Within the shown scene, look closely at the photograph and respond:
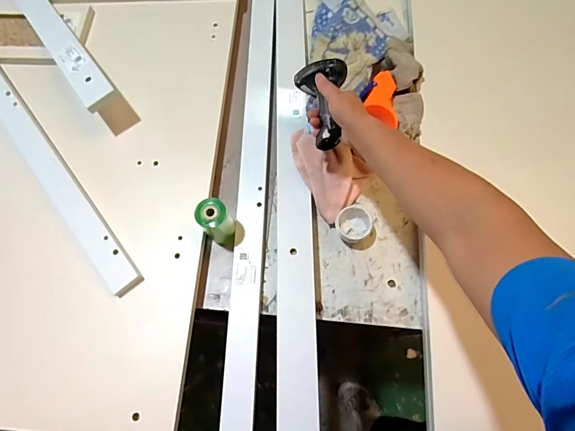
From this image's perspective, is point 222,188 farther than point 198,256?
Yes

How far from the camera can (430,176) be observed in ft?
1.237

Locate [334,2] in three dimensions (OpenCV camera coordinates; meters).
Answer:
(0.097, -0.435, 0.749)

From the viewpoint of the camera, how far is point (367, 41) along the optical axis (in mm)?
685

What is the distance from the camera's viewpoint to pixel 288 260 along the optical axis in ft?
1.879

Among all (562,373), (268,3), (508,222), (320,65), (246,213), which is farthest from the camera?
(268,3)

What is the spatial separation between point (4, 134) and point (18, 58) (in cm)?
18.0

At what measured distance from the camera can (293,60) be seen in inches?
28.05

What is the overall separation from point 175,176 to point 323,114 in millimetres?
281

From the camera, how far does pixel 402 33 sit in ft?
2.317

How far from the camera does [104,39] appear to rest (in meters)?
0.743

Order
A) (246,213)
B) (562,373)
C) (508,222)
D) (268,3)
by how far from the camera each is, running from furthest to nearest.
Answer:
(268,3), (246,213), (508,222), (562,373)

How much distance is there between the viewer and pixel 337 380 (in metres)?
1.161

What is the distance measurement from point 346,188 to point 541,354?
42.2 cm

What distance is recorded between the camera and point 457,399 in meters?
0.490

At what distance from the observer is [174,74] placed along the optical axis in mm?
723

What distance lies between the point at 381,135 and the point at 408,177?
0.075 meters

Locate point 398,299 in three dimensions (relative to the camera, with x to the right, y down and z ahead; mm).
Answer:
(177, 135, 586)

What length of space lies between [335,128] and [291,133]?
0.138m

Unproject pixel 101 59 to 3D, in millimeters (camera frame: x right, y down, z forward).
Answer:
(-368, -308, 727)

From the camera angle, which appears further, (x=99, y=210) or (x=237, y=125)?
(x=237, y=125)

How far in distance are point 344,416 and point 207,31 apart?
1.108m

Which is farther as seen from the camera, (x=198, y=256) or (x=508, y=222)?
(x=198, y=256)
